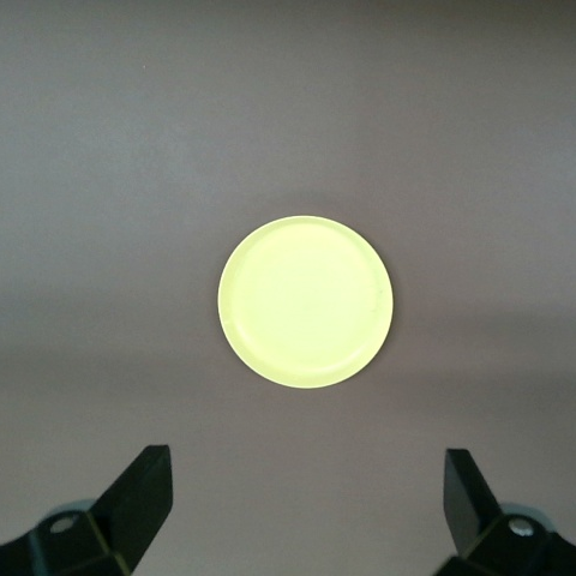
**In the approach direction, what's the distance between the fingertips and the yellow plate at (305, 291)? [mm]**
347 millimetres

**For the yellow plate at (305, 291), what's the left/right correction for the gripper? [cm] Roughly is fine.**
Left: 3 centimetres

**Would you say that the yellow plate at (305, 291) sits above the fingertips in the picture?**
Yes

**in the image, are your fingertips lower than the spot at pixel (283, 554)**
No

